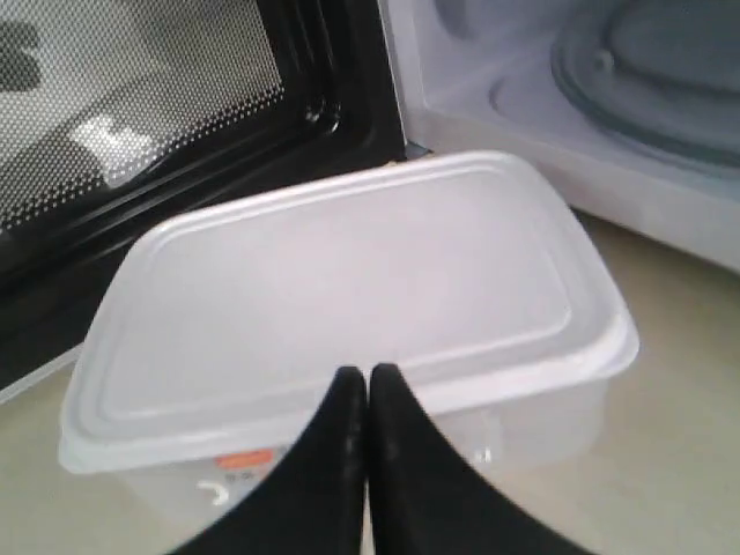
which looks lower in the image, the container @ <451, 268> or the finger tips The finger tips
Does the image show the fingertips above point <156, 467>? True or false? True
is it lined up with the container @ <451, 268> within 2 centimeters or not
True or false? False
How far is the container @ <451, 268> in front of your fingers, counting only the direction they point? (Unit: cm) 8.3
